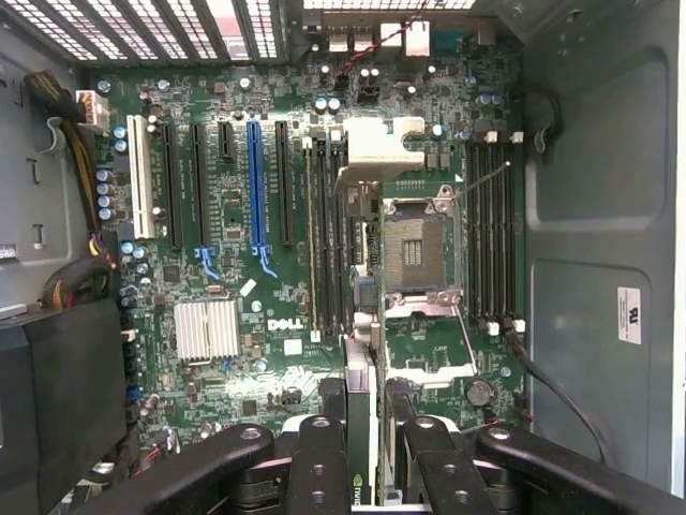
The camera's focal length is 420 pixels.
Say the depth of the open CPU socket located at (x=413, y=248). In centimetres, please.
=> It's about 32.4 cm away.
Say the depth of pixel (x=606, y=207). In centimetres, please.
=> It's about 24.5 cm away.
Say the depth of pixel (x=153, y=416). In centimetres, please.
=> It's about 31.8 cm away.
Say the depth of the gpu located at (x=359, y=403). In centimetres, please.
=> It's about 13.0 cm away.
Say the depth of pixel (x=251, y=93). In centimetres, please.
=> It's about 30.9 cm away.
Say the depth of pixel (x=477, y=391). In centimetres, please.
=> It's about 33.1 cm away.
